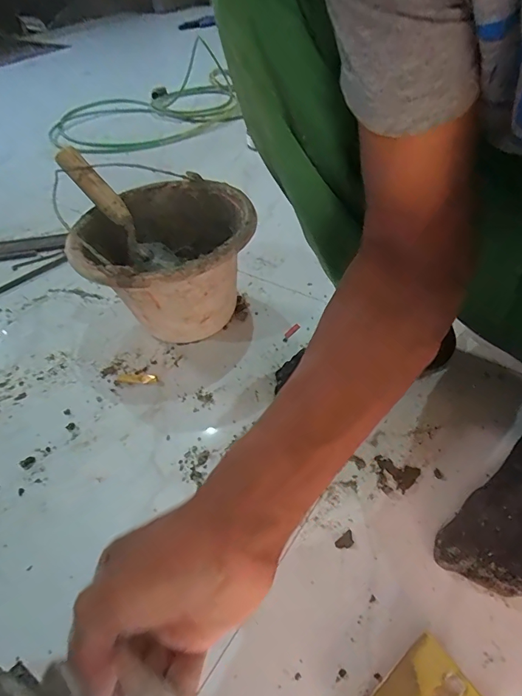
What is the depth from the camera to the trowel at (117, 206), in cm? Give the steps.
Edge pixels: (56, 153), (165, 268)
True size parallel to the image plane ≈ 23.7 cm
Size in the image = √((165 − 56)² + (268 − 153)²) = 158 px
Focal length ≈ 410 px
Distance = focal length × true size / size in the image = 410 × 23.7 / 158 = 61.5 cm
